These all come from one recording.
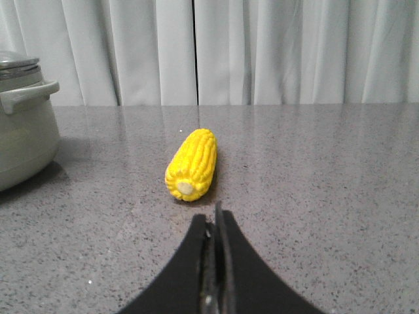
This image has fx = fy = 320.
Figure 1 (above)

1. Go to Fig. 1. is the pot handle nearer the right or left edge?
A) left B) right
A)
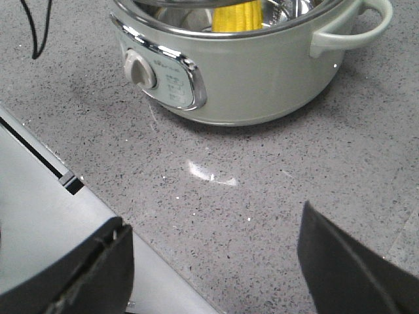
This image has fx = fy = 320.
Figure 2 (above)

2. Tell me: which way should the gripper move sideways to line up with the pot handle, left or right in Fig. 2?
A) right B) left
A)
